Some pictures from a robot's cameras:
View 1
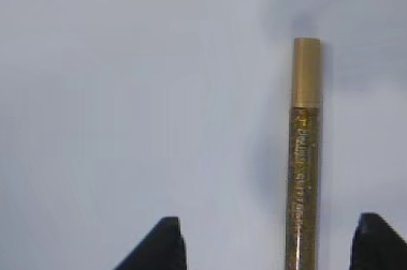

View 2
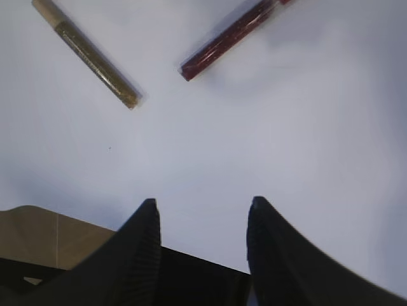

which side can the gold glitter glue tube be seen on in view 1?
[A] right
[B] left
A
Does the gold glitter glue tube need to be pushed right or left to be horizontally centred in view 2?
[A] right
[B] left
A
